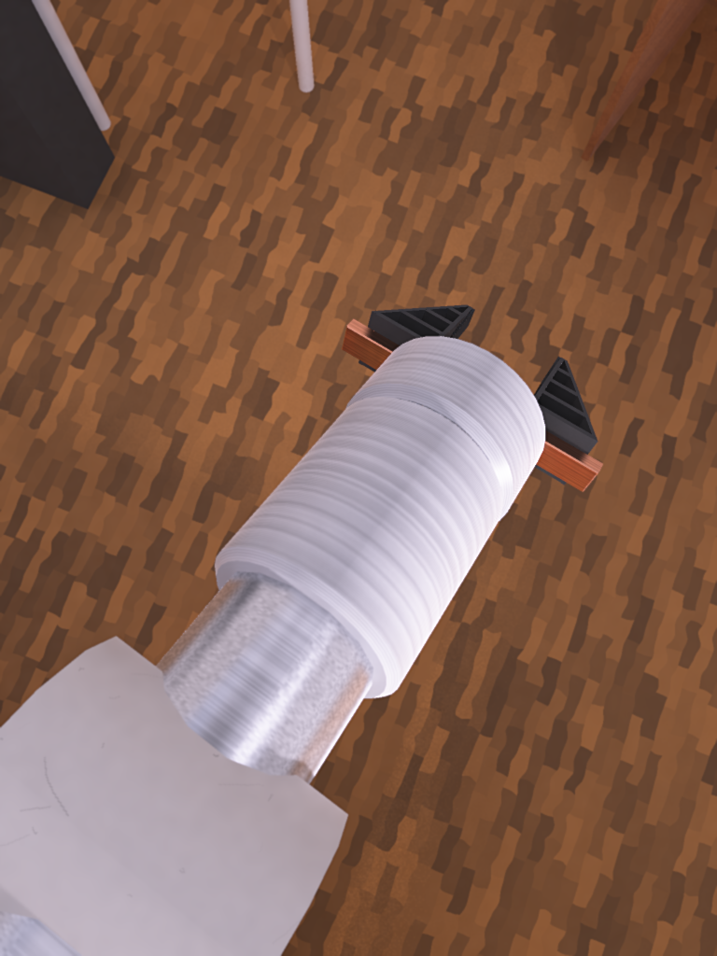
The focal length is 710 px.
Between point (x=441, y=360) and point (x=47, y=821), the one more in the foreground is point (x=47, y=821).
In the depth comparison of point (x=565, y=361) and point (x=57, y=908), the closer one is point (x=57, y=908).
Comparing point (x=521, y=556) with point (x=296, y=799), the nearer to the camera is point (x=296, y=799).
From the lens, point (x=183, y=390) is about 120.7 centimeters away.
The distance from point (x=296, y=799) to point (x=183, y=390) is 109.2 centimeters.
